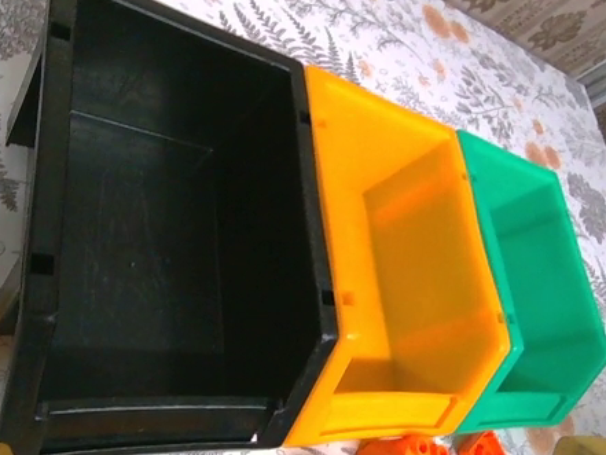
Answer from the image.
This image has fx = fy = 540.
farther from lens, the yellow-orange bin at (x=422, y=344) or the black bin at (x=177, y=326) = yellow-orange bin
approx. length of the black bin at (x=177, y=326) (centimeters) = 18.1
